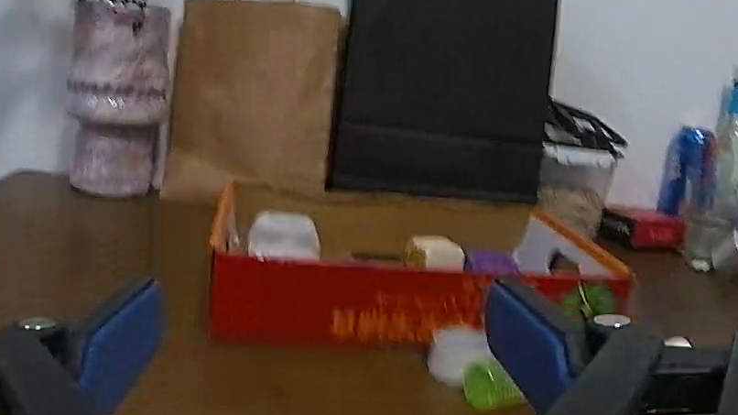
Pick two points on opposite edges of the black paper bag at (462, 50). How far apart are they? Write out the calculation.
Physical size ~ 25.3 cm
Edge pixels: (345, 37), (552, 60)
Size in pixels = sqrt((552 - 345)**2 + (60 - 37)**2) = 208 px
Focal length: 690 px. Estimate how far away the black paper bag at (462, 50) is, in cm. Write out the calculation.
Depth = focal length * physical size / size in pixels = 690 * 25.3 / 208 = 83.9 cm
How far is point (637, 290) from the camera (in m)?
0.669
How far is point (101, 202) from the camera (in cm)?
78.3
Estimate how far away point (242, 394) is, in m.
0.404
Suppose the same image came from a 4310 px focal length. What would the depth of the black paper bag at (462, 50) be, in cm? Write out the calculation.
Depth = focal length * physical size / size in pixels = 4310 * 25.3 / 208 = 524.2 cm
